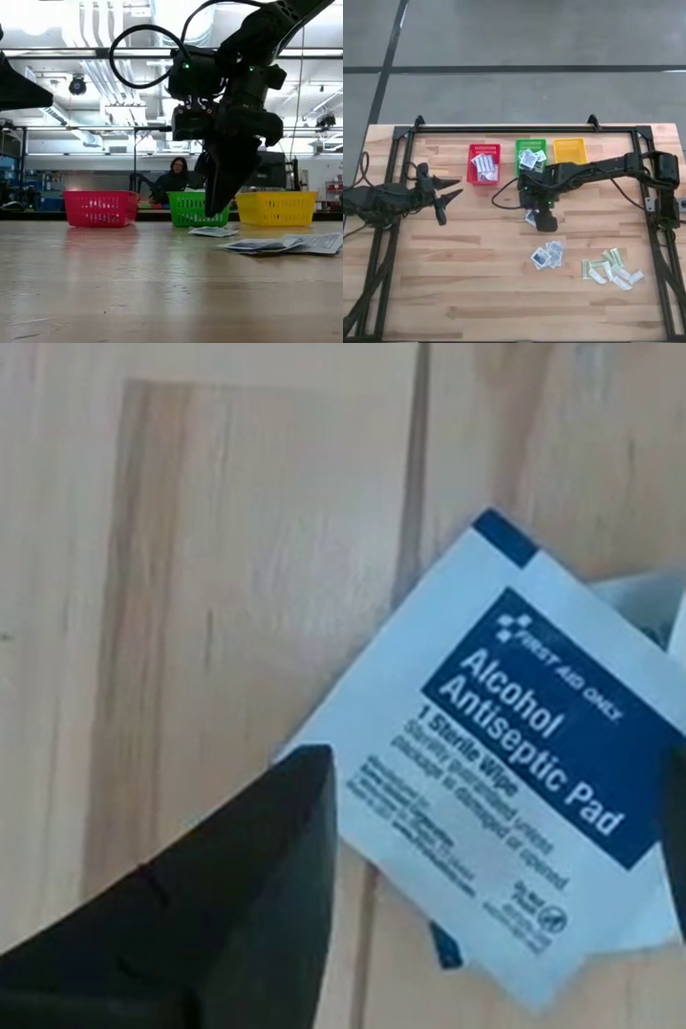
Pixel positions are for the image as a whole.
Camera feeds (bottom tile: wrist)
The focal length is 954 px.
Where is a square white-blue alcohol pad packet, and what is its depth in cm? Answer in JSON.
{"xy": [527, 766], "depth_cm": 12.9}
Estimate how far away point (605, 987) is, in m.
0.13
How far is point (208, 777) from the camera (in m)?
0.14
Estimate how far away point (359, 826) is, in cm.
13.4
